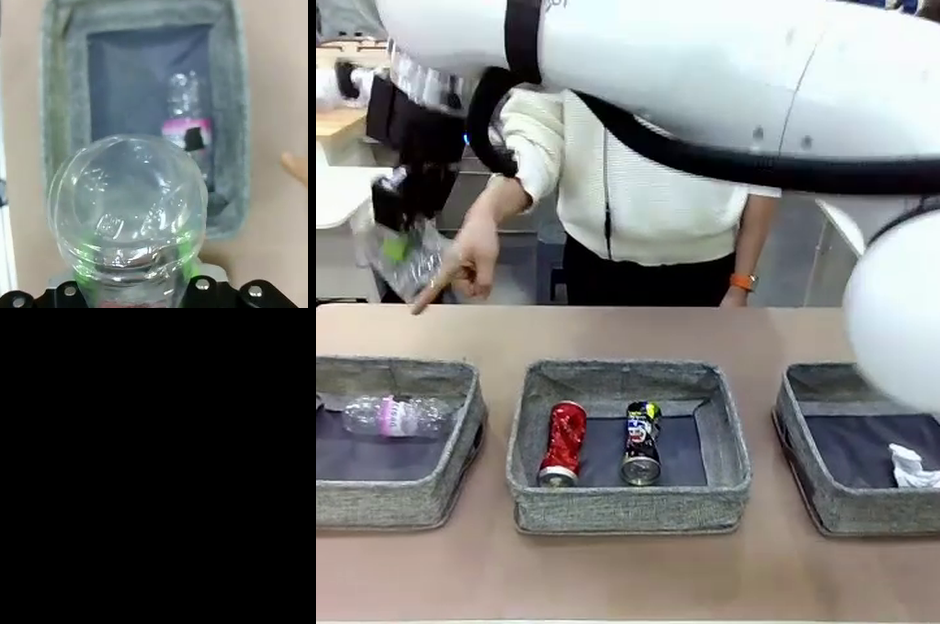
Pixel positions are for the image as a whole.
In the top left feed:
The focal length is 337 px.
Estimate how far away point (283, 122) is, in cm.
37.5
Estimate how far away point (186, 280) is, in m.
0.106
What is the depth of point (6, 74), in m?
0.462
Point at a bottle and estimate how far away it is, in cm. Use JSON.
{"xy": [186, 128], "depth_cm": 35.2}
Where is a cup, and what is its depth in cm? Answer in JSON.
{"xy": [129, 211], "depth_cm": 10.3}
